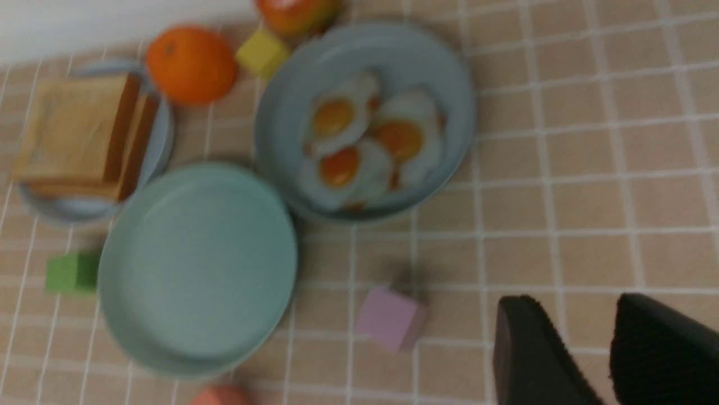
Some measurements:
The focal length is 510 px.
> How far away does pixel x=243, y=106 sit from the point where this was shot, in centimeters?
47.7
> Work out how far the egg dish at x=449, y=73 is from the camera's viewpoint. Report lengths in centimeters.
40.0
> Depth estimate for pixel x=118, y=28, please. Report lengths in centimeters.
55.8
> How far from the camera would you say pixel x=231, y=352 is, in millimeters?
403
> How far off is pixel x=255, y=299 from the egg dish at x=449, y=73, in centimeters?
23.6
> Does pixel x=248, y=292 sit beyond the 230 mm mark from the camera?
yes
